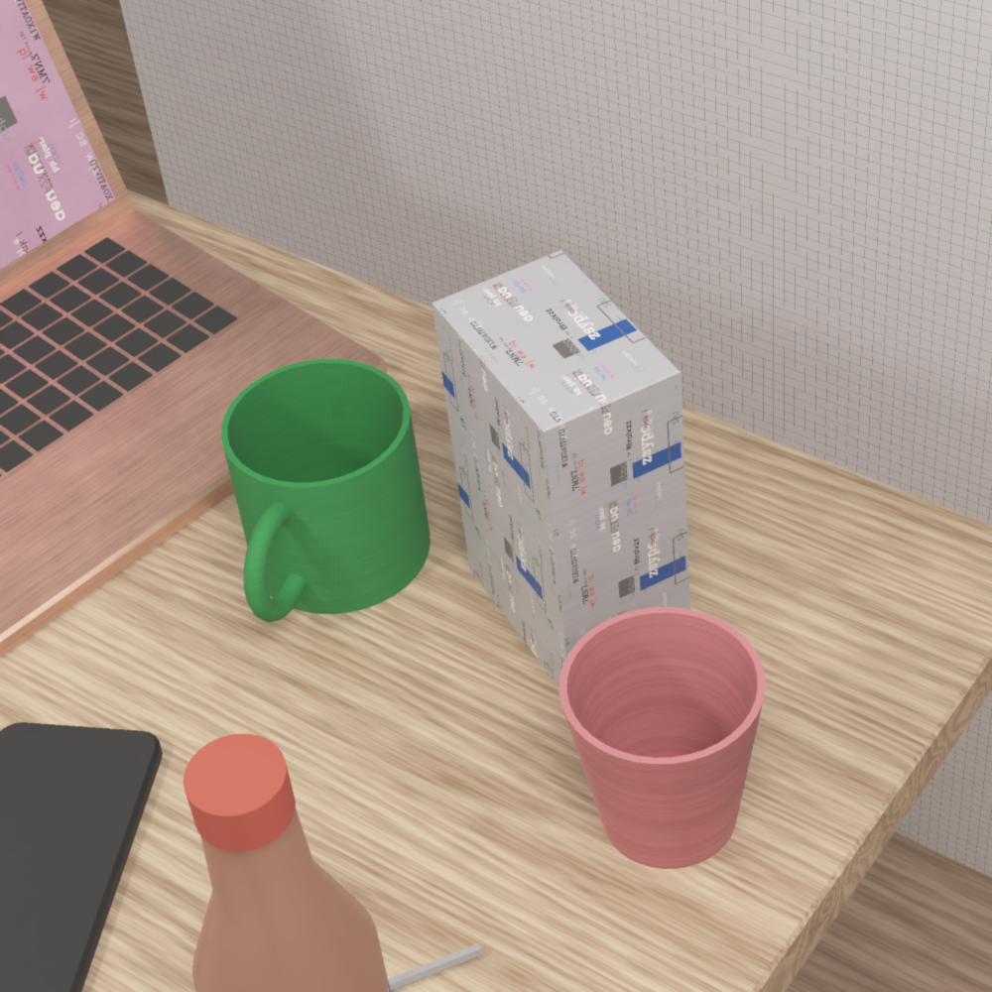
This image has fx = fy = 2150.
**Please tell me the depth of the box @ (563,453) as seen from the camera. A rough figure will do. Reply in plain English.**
It's 830 millimeters away.

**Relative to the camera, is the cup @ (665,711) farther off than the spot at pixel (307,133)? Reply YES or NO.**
NO

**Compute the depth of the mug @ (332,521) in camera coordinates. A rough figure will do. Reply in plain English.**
I'd say 937 millimeters.

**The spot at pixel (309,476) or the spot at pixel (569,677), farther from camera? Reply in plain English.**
the spot at pixel (309,476)

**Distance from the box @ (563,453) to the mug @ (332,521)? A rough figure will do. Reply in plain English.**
It's about 147 millimeters.

